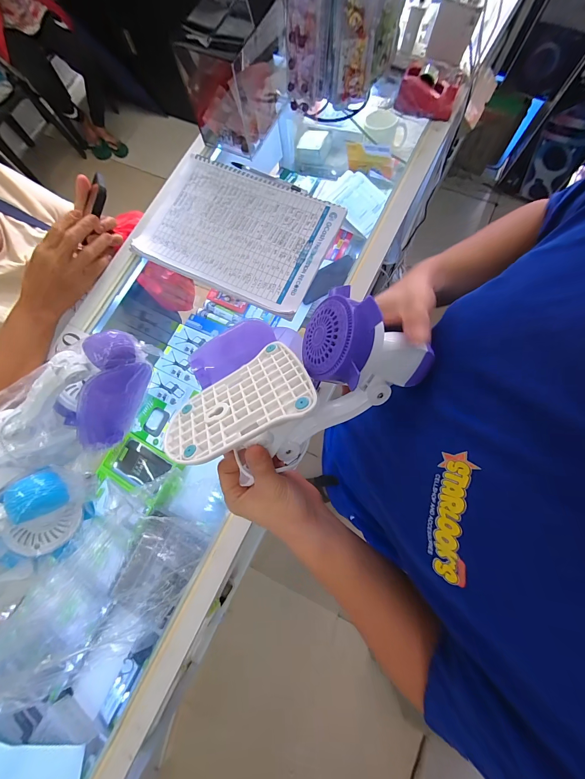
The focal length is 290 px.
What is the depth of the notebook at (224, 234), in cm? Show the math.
Edge pixels: (157, 196), (320, 267)
Real size ≈ 28.9 cm
Apparent size = √((320 - 157)² + (267 - 196)²) = 178 px
Distance = focal length × real size / apparent size = 290 × 28.9 / 178 = 47.1 cm
